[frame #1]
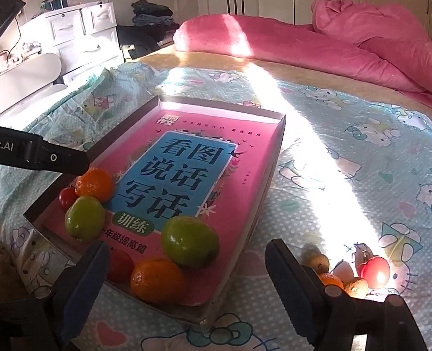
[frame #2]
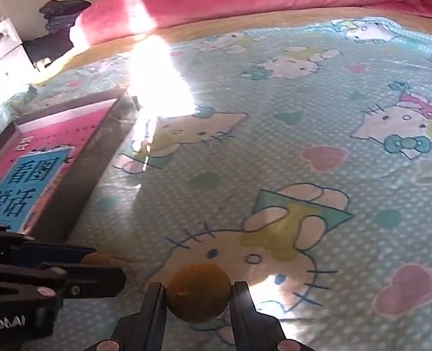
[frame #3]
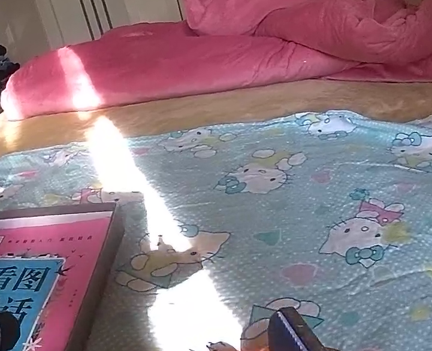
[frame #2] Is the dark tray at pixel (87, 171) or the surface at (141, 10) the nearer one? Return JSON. {"answer": "dark tray at pixel (87, 171)"}
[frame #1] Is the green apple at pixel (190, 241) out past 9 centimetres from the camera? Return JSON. {"answer": true}
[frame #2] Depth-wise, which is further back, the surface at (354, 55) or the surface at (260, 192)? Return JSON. {"answer": "surface at (354, 55)"}
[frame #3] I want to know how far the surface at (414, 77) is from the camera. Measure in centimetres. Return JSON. {"answer_cm": 77.6}
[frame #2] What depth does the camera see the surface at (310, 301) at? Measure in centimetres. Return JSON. {"answer_cm": 13.8}
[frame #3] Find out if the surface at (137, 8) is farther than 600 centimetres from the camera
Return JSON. {"answer": false}
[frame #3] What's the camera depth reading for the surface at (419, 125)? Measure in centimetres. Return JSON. {"answer_cm": 55.3}
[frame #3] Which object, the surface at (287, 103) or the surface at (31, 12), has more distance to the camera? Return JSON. {"answer": "surface at (31, 12)"}
